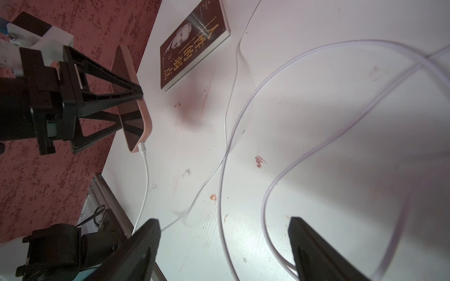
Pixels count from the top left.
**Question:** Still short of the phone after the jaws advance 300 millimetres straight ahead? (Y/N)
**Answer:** N

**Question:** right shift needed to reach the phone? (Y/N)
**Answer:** N

